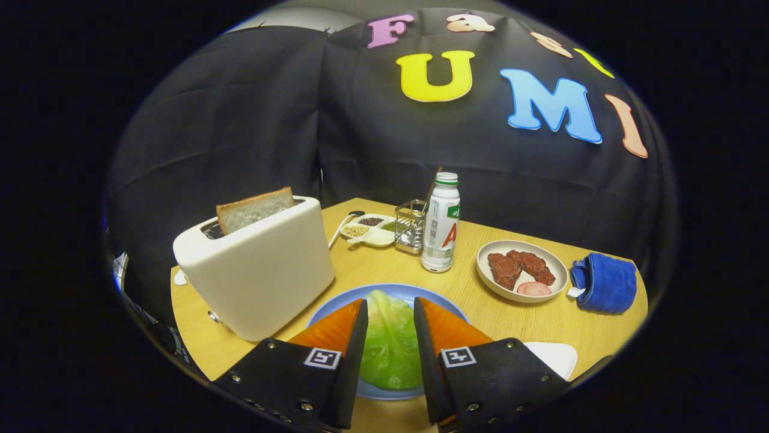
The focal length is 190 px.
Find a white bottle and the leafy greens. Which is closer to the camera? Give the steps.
White bottle: at (441, 222), depth ≈ 31.8 cm
Leafy greens: at (390, 343), depth ≈ 16.9 cm
Depths: 16.9 < 31.8
Closer to the camera: leafy greens
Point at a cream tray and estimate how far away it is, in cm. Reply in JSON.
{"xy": [521, 287], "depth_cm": 27.0}
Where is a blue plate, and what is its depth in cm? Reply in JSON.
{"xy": [336, 304], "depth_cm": 24.3}
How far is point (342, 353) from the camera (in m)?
0.070
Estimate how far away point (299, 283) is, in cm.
22.7
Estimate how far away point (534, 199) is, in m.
0.507
